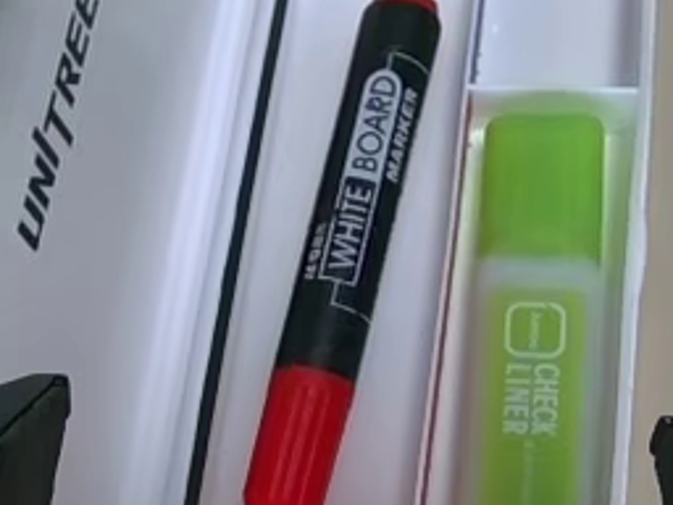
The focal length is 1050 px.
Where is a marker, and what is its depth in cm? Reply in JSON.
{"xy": [343, 288], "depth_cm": 21.6}
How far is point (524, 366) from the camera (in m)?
0.21
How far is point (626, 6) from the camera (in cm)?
23.5
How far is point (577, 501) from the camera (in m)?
0.20
